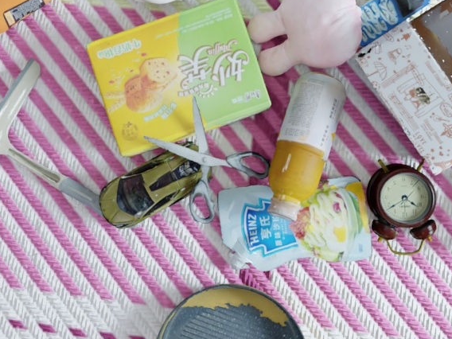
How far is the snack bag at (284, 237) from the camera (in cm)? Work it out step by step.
Endpoints: (221, 233), (368, 215)
True span ≈ 19.2 cm
Span in the image = √((368 - 221)² + (233 - 215)²) = 148 px
Focal length ≈ 730 px
Depth = focal length · true span / span in the image = 730 · 19.2 / 148 = 94.7 cm
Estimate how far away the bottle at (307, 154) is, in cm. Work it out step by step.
Endpoints: (324, 74), (282, 217)
True span ≈ 19.0 cm
Span in the image = √((324 - 282)² + (217 - 74)²) = 149 px
Depth = focal length · true span / span in the image = 730 · 19.0 / 149 = 93.1 cm
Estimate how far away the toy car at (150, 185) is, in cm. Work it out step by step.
Endpoints: (102, 216), (198, 164)
True span ≈ 14.2 cm
Span in the image = √((198 - 102)² + (216 - 164)²) = 109 px
Depth = focal length · true span / span in the image = 730 · 14.2 / 109 = 95.1 cm
